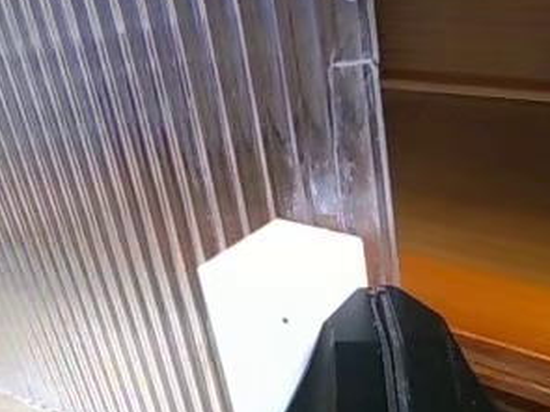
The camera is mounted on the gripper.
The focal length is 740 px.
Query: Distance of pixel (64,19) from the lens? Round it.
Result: 8 inches
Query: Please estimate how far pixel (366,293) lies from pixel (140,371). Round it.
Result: 6 inches
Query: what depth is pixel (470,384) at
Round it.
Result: 3 inches
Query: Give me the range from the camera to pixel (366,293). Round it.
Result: 4 inches
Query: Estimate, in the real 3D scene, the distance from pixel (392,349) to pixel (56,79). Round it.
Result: 6 inches
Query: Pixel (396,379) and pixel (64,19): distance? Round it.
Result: 6 inches
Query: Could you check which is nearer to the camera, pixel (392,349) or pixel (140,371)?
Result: Pixel (392,349)
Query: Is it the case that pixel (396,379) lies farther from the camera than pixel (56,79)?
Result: No
